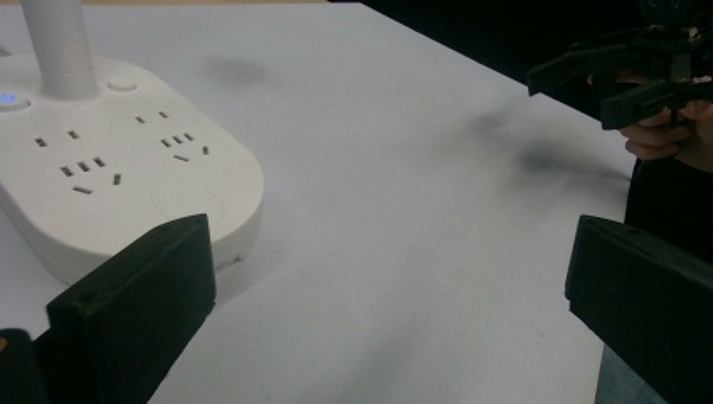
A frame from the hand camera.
Question: How far away does point (172, 184) sit from the point where this was shot? Reply in plain English.
Answer: 16.7 cm from the camera.

Question: Compute the norm of the vector from point (505, 295) to point (577, 293). Reply in plain English.
Answer: Just about 14.3 cm.

Question: What's the depth to point (313, 49)? Reply in plain English.
Answer: Maybe 41.7 cm.

Question: Find the depth of point (160, 103). Reply in plain English.
Answer: The camera is 20.9 cm from point (160, 103).

